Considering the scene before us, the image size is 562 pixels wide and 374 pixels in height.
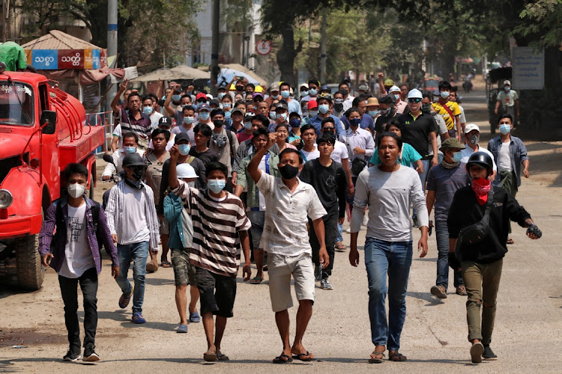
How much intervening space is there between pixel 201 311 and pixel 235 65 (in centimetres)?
4508

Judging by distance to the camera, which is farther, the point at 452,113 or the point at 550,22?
the point at 550,22

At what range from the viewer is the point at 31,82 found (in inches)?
465

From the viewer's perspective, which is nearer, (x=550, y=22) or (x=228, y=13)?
(x=550, y=22)

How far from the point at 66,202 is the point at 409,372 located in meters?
3.07

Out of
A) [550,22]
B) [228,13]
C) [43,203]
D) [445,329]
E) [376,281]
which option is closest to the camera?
[376,281]

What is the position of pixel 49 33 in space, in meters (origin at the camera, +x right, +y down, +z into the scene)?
(-6.33, -4.22, 27.38)

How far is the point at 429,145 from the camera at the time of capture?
1425 cm

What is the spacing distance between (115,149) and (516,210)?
870 centimetres

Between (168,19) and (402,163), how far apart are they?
1252 inches

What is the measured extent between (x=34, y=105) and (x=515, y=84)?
2089 cm

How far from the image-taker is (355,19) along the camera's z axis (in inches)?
2771

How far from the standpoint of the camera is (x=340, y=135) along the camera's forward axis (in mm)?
14477

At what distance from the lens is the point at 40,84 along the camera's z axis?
1211 centimetres

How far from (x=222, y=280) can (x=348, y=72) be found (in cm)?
7039

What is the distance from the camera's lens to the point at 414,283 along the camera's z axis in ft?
38.6

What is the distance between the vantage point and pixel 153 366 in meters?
7.91

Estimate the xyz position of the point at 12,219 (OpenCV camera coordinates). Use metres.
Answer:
(-2.75, 0.33, 10.23)

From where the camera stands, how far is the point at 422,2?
118 feet

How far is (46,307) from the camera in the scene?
10.5 m

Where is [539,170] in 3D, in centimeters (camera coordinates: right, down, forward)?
(600, -37, 2322)

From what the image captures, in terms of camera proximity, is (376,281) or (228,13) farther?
(228,13)

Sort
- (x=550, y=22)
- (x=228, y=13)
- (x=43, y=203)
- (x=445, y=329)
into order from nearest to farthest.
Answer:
(x=445, y=329)
(x=43, y=203)
(x=550, y=22)
(x=228, y=13)
